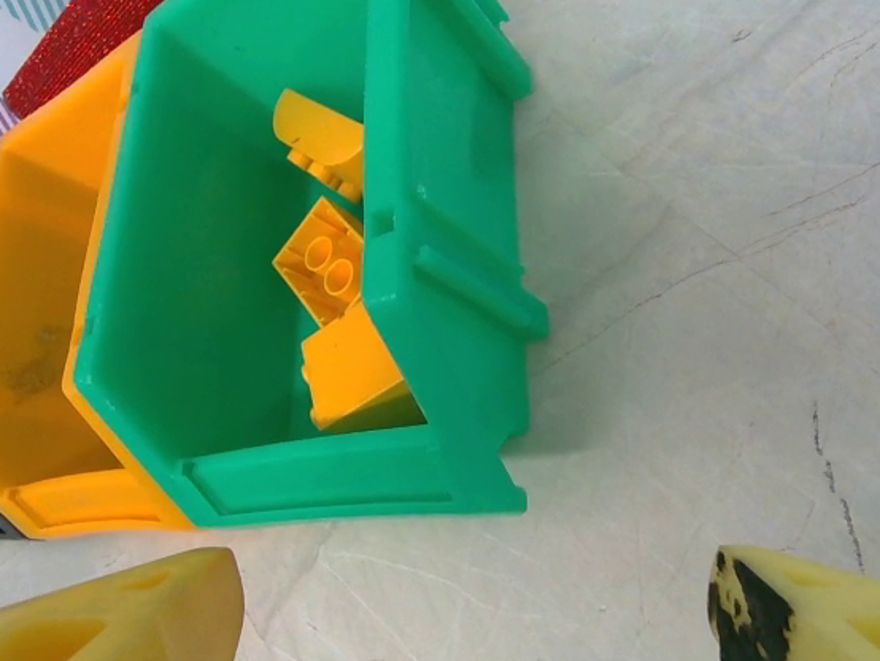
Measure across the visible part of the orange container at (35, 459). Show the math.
True span: about 17.8 cm
Opposite edges: (35, 113), (80, 533)
Span in pixels = sqrt((80 - 35)^2 + (533 - 113)^2) = 422 px
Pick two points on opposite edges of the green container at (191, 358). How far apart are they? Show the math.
True span: about 13.0 cm
Opposite edges: (102, 243), (517, 243)
Span in pixels = 517 - 102 = 415 px
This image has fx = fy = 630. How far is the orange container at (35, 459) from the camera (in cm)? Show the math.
Distance = focal length * true span / span in pixels = 630 * 17.8 / 422 = 26.6 cm
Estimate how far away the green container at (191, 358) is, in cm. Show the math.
Distance = focal length * true span / span in pixels = 630 * 13.0 / 415 = 19.7 cm
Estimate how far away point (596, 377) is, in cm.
17.8
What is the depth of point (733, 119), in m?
0.176
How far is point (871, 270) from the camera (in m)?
0.147
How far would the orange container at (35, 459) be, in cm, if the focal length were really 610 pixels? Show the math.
Distance = focal length * true span / span in pixels = 610 * 17.8 / 422 = 25.7 cm
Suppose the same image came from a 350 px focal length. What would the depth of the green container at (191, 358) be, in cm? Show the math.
Distance = focal length * true span / span in pixels = 350 * 13.0 / 415 = 11.0 cm
